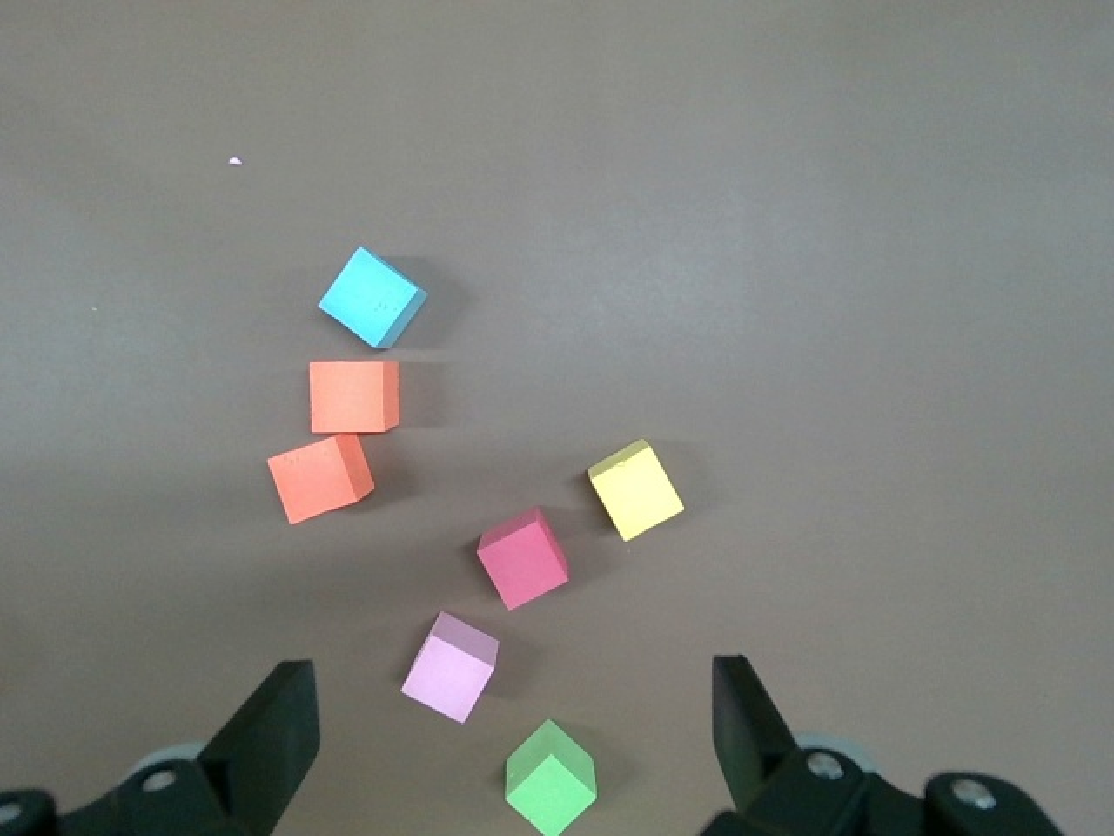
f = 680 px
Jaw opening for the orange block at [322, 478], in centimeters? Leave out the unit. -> 7.7
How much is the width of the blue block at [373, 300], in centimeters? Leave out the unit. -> 6.7
